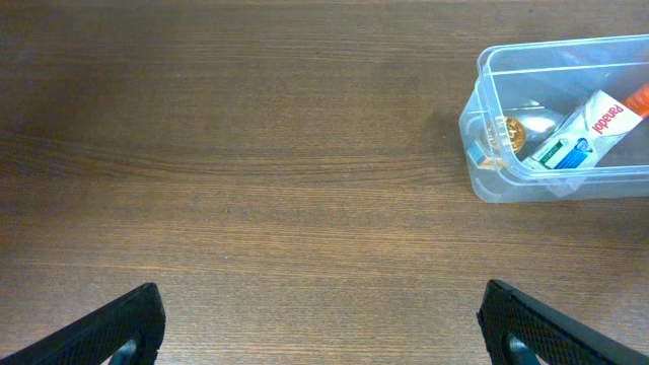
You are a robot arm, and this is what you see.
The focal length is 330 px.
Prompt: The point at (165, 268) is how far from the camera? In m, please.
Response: about 0.337 metres

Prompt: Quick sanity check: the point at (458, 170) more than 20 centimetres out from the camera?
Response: yes

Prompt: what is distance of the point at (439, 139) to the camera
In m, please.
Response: about 0.378 metres

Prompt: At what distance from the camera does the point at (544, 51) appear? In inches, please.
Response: about 11.8 inches

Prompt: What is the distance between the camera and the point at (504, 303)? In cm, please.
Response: about 8.3 centimetres

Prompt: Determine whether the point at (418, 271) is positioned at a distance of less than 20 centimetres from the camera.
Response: no

